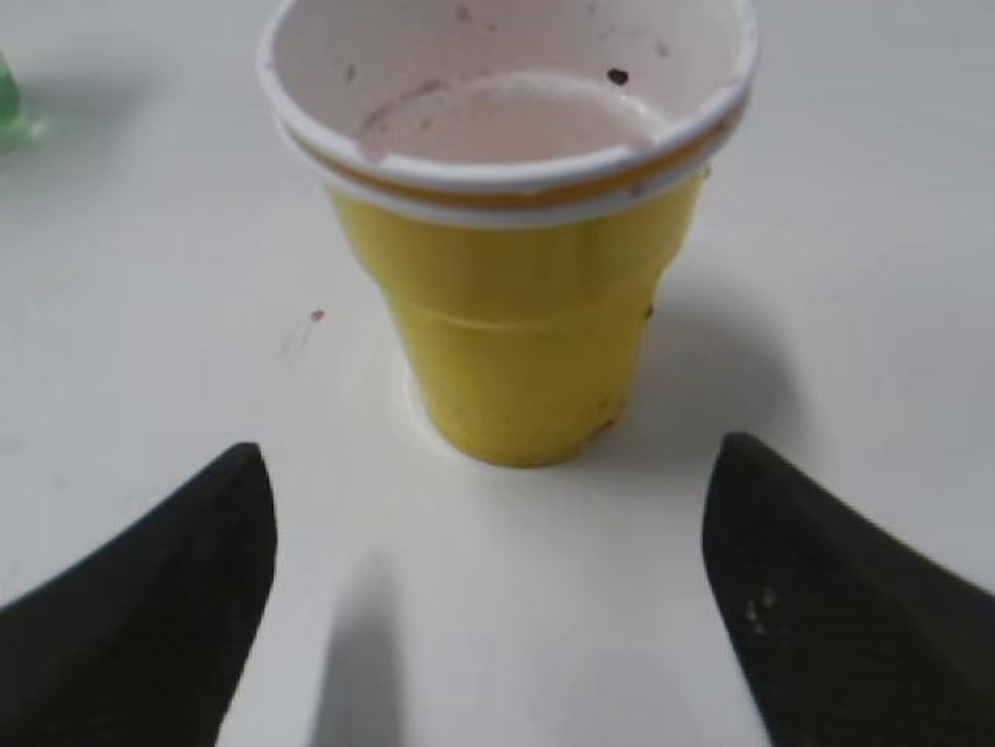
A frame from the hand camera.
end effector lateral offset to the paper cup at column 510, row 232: 0.1 inches right.
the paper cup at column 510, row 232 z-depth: 3.8 inches.
